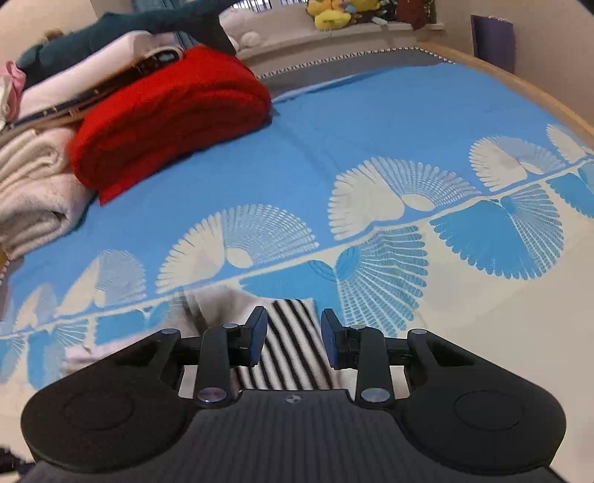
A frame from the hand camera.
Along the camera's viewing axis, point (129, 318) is 39.6 centimetres out.
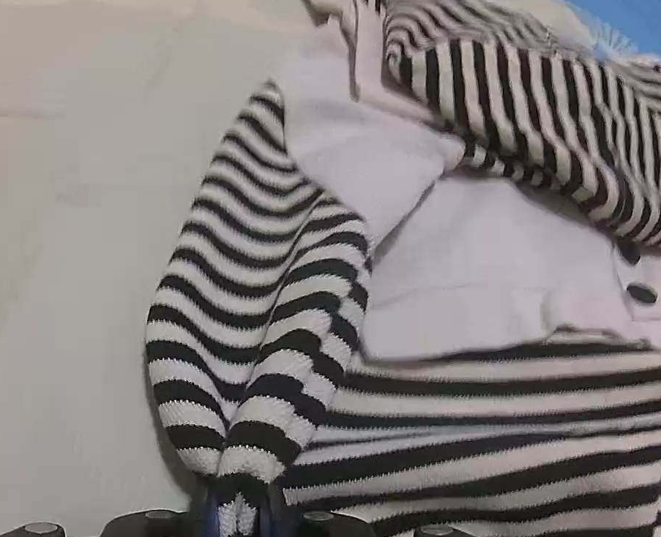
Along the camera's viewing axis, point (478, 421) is 19.9 centimetres out.
